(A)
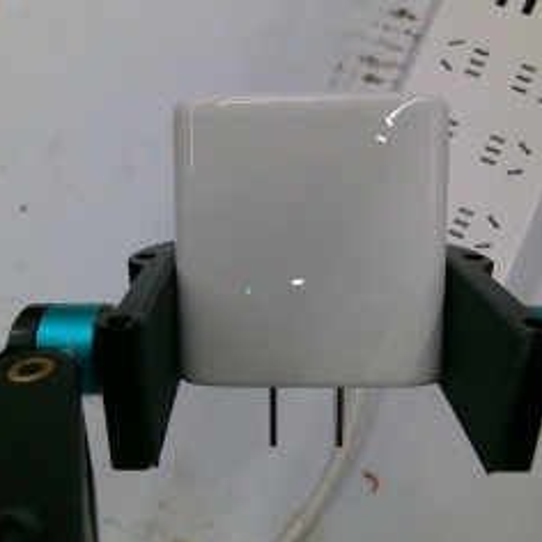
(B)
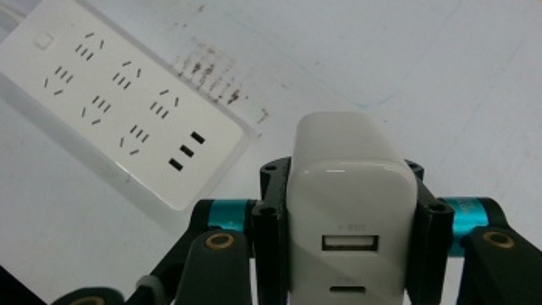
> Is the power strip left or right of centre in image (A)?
right
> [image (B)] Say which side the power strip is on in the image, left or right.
left
